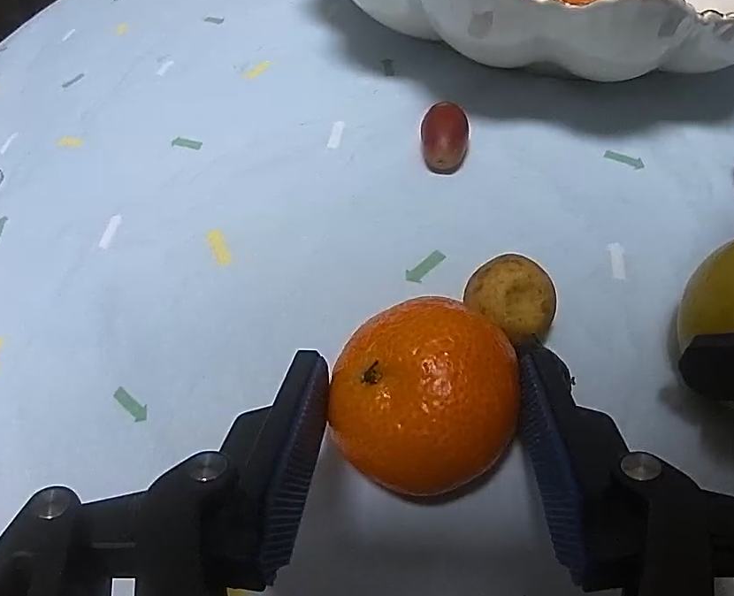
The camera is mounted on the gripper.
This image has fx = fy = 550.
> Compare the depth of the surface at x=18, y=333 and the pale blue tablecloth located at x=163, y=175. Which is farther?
the pale blue tablecloth located at x=163, y=175
